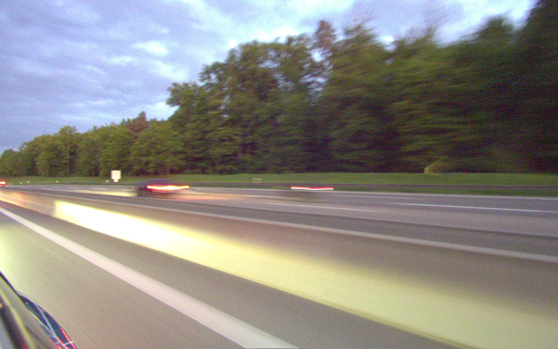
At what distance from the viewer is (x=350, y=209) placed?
502 inches

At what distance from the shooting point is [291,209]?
1315 centimetres

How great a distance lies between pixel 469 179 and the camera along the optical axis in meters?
25.8

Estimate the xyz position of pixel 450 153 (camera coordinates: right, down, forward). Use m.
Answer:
(22.02, -2.45, 36.37)

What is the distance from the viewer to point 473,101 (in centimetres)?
3092

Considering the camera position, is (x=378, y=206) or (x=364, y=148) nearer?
(x=378, y=206)

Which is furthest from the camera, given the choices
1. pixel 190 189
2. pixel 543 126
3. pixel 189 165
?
pixel 189 165

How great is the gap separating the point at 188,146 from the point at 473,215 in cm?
6501

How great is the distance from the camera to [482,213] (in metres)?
11.2

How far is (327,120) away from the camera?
4725 cm

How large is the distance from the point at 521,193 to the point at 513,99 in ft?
46.4

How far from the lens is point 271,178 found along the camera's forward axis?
43149mm

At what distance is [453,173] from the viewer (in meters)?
32.1

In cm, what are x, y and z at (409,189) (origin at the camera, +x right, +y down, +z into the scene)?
(1176, 133, 2523)

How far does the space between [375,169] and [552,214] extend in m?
28.7

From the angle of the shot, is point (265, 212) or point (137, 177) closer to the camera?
point (265, 212)

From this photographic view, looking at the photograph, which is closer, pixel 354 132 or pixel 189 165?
pixel 354 132

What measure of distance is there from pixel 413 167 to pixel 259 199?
27125 millimetres

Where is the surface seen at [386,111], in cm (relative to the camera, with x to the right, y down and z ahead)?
(1479, -796, 3838)

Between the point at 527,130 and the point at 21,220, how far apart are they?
37.3 metres

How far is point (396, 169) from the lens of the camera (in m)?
37.0

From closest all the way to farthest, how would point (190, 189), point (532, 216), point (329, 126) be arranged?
point (532, 216)
point (190, 189)
point (329, 126)

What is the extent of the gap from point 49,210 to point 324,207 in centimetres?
1192
